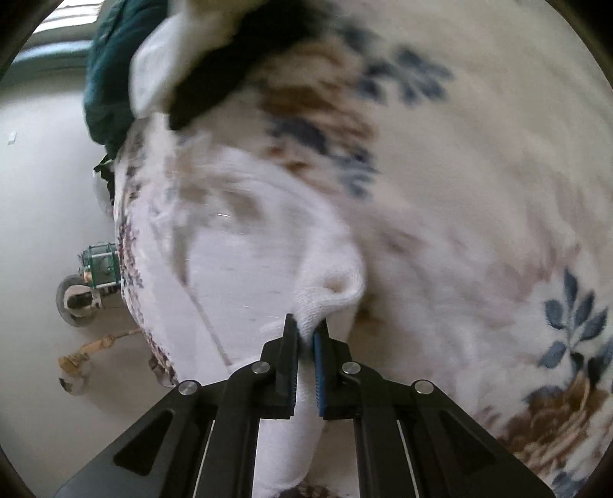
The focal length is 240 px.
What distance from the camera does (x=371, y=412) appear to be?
0.187 feet

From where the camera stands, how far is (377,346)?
0.505 ft

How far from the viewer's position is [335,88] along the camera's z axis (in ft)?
0.41

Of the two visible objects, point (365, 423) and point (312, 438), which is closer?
point (365, 423)

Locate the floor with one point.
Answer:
(38, 255)

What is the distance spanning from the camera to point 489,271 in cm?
10.8

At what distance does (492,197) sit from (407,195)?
5.0 cm

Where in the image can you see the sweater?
(331, 285)

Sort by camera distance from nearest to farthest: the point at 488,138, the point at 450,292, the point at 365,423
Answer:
the point at 365,423 < the point at 488,138 < the point at 450,292

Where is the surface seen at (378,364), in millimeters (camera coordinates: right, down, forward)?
(55, 78, 154)

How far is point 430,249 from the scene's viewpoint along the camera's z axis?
123 millimetres

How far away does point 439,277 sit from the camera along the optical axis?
4.92 inches

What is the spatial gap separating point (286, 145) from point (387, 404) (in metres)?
0.16

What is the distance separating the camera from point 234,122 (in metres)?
0.17

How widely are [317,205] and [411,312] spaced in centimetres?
9.5

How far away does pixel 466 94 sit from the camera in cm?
8.1

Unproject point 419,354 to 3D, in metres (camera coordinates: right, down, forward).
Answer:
(0.080, 0.067, 0.140)

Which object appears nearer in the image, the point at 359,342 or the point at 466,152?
the point at 466,152

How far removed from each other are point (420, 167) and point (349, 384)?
0.11 m
